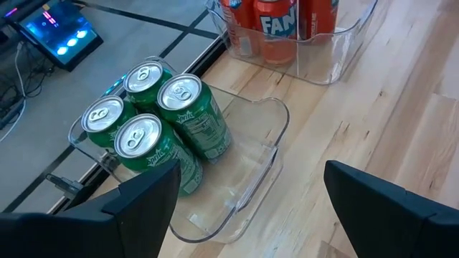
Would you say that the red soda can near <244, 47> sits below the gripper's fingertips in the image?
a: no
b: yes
a
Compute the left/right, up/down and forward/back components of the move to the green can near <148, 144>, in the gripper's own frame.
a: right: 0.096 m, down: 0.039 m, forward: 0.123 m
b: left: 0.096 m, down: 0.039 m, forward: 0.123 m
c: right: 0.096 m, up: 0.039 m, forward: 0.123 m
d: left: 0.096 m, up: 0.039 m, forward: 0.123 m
b
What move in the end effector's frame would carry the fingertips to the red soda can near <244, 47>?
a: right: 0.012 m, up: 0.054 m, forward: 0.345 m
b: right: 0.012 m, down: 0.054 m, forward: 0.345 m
a
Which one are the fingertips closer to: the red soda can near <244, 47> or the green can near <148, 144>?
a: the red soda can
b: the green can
b
